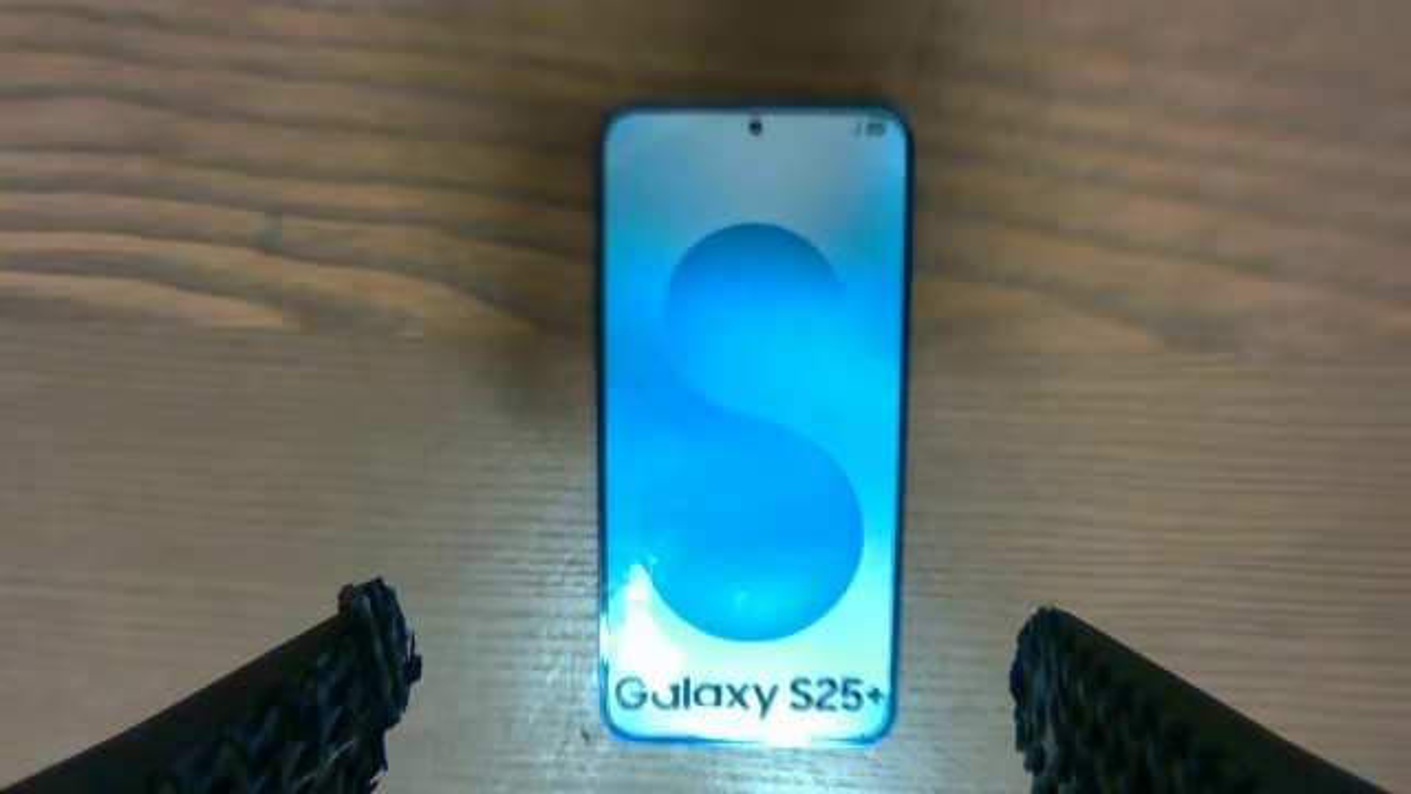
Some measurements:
The phone measures 0.07 m across.
The estimate for the length of the phone is 0.16 m.
